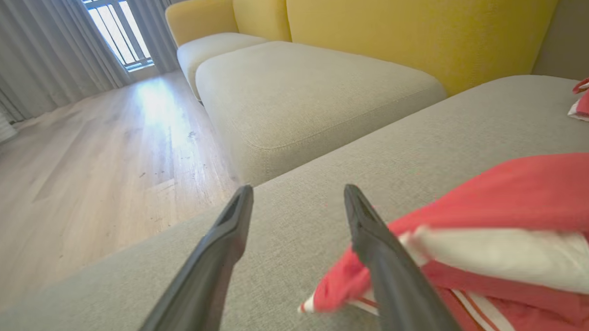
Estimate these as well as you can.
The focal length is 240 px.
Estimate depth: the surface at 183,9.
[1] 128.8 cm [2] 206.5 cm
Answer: [2]
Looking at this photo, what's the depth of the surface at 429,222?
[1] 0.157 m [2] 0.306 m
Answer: [1]
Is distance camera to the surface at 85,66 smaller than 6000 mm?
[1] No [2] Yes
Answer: [2]
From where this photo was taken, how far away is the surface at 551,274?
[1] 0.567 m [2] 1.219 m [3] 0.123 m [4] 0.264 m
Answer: [3]
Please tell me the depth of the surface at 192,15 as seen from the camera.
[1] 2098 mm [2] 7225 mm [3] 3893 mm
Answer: [1]
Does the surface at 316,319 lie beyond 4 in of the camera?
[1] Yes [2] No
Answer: [1]
